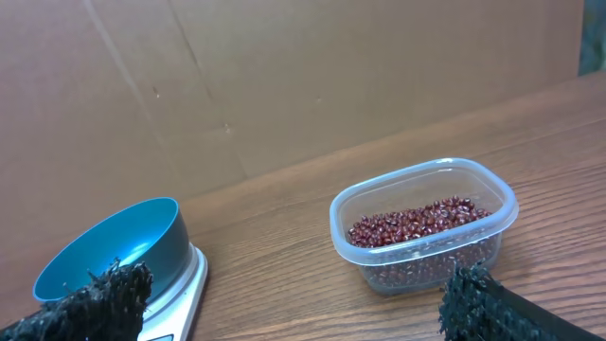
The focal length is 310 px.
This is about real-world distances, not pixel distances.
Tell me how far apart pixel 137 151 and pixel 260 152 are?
25.7 cm

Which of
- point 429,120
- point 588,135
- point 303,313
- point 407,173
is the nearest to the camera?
point 303,313

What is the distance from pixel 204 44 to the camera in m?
0.552

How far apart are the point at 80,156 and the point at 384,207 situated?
634mm

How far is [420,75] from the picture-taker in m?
0.568

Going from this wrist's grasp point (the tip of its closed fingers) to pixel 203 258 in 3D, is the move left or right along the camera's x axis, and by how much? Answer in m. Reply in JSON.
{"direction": "left", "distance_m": 0.131}

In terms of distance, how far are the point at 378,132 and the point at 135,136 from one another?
491 mm

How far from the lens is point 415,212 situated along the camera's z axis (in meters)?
0.330

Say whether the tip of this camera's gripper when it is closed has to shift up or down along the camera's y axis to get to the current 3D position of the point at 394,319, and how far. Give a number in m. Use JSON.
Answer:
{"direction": "down", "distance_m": 0.100}

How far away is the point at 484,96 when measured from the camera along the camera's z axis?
1.911 ft

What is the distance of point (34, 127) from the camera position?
61.8cm

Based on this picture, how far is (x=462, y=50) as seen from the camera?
0.550 meters

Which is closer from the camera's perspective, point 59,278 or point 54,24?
point 59,278

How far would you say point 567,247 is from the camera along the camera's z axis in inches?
10.89

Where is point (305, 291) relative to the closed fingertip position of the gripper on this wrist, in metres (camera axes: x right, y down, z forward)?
(0.006, 0.099, 0.241)

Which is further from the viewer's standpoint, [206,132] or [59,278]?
[206,132]

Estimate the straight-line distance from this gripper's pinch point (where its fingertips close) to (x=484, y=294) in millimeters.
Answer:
50

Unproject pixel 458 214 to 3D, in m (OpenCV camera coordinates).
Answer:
(0.157, 0.045, 0.303)

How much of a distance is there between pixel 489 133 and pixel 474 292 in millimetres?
494

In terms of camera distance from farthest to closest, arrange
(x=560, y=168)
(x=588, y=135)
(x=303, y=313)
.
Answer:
1. (x=588, y=135)
2. (x=560, y=168)
3. (x=303, y=313)

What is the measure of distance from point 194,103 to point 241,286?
1.227 feet

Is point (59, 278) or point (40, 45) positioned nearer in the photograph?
point (59, 278)

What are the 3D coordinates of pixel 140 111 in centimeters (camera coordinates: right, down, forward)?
(-31.5, -11.4, 60.3)

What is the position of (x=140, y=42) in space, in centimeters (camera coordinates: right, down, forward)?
(-29.0, -23.0, 55.3)

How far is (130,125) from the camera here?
0.615 meters

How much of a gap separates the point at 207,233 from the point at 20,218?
53.0 centimetres

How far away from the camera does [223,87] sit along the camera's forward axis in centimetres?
58.2
